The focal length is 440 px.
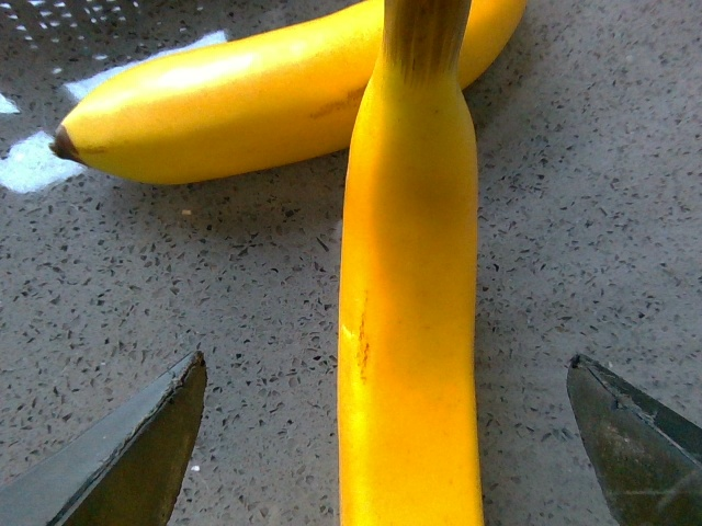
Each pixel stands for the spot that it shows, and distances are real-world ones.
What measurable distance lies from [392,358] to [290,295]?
0.166 feet

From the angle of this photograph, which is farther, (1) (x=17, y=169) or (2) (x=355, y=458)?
(1) (x=17, y=169)

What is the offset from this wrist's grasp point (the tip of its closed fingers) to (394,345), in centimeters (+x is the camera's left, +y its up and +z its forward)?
(-0.3, 0.3, 0.9)

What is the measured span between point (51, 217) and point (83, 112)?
0.04 meters

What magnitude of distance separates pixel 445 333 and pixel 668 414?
0.05 m

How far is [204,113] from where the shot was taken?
123 millimetres

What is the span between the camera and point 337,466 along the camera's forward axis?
138 mm

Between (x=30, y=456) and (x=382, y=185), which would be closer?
(x=382, y=185)

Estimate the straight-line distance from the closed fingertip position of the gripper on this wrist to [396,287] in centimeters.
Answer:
2.0

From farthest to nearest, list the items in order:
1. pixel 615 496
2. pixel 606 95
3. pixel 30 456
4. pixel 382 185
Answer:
1. pixel 606 95
2. pixel 30 456
3. pixel 382 185
4. pixel 615 496

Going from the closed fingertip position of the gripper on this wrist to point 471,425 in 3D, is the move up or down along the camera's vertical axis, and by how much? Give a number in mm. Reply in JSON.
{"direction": "down", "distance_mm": 19}

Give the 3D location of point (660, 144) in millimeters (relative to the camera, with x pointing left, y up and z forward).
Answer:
(-131, 53, 183)

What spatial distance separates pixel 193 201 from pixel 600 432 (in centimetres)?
13.5

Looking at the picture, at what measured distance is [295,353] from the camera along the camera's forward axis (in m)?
0.14

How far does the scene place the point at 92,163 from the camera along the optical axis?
0.13m

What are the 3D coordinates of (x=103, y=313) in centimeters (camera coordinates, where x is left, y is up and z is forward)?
(7.9, -1.5, 13.9)

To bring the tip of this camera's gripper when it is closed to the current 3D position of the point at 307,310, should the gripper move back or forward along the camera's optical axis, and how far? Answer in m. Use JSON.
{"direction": "forward", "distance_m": 0.047}

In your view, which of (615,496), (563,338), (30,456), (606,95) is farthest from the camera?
(606,95)

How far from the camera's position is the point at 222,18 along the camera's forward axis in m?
0.17

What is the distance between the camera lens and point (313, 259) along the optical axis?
151mm

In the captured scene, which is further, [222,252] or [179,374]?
[222,252]

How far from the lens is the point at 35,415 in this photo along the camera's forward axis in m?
0.13

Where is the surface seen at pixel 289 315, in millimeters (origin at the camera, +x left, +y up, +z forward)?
(21, -16, 146)

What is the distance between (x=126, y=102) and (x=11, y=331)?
0.08 m

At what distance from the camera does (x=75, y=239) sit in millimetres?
143

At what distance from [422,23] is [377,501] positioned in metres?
0.11

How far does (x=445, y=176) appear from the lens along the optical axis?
0.11 meters
